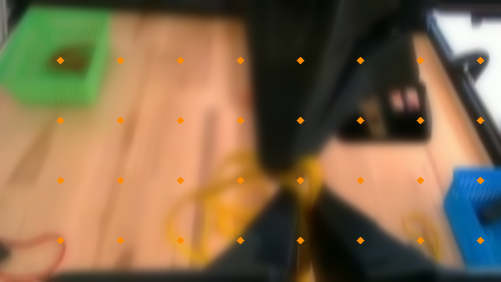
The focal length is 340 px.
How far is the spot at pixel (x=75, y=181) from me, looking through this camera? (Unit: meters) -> 0.407 metres
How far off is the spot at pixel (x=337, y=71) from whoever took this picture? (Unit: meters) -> 0.107 metres
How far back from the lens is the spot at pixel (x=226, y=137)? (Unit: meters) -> 0.459 metres
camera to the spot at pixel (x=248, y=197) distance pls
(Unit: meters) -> 0.407 metres
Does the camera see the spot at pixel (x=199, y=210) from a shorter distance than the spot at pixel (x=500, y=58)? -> yes
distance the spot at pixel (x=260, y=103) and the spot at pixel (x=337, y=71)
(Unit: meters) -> 0.026 metres
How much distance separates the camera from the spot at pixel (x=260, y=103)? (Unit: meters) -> 0.109 metres
